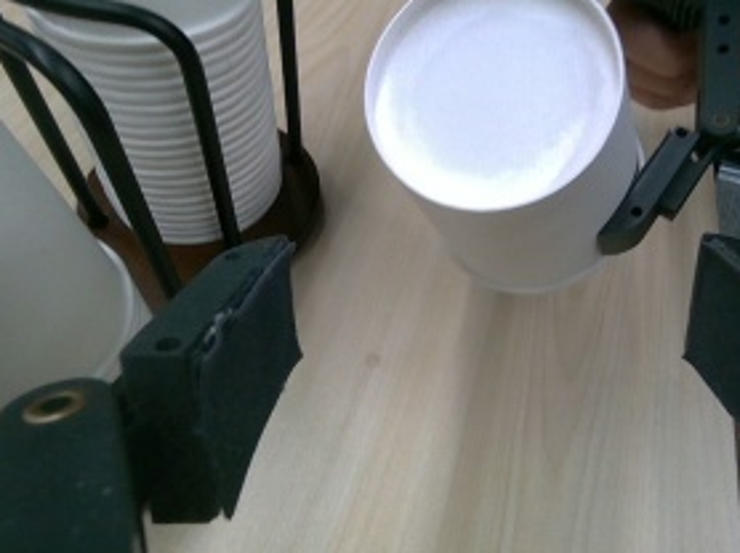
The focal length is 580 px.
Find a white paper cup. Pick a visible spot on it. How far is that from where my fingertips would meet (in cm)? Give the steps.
Where the fingertips would meet: pixel (486, 272), depth ≈ 11.4 cm
White paper cup: pixel (496, 99), depth ≈ 12.4 cm
Forward = object depth - fingertip depth = 12.4 - 11.4 = 1.0 cm
Right of the fingertips ≈ 0.3 cm
Down from the fingertips ≈ -3.6 cm
Distance = √(forward² + right² + down²) = √(1.0² + 0.3² + (-3.6)²) = 3.7 cm
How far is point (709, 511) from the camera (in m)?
0.214
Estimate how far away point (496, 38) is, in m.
0.125
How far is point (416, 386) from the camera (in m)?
0.232
